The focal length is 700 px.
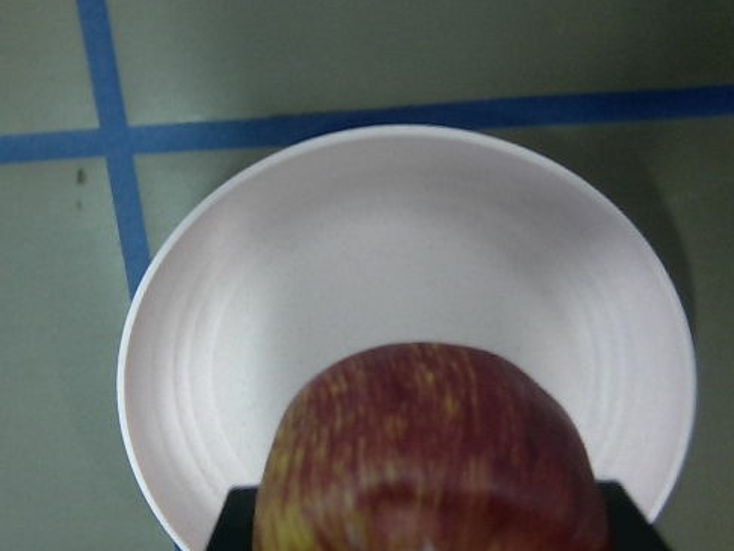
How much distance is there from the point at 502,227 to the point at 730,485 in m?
0.144

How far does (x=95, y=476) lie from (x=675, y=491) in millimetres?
236

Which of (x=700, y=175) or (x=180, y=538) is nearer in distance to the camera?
(x=700, y=175)

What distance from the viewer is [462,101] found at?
0.777 feet

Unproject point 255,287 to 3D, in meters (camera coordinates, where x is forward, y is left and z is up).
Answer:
(0.255, 0.040, -0.004)

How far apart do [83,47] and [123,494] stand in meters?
0.178

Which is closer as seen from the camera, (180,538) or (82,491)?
(180,538)

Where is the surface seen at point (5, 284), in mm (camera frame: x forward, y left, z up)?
(265, 137, -3)

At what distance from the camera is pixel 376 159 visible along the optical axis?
22.8cm

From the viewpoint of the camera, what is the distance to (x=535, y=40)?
229 millimetres

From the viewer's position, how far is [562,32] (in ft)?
0.749

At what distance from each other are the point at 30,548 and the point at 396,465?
25.1 cm

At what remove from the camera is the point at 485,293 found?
10.00 inches

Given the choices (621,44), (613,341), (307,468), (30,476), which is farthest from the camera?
(30,476)

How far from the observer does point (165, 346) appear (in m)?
0.253

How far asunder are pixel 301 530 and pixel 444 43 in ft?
0.553

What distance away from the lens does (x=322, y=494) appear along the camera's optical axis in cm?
12.0

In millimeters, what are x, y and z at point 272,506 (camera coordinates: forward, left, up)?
(127, 17, -42)

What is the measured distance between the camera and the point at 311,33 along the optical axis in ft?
0.761

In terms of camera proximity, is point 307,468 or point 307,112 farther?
point 307,112

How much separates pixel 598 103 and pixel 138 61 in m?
0.157

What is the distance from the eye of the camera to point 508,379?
14.1cm

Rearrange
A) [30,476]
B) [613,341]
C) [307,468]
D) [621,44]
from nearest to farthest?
[307,468]
[621,44]
[613,341]
[30,476]
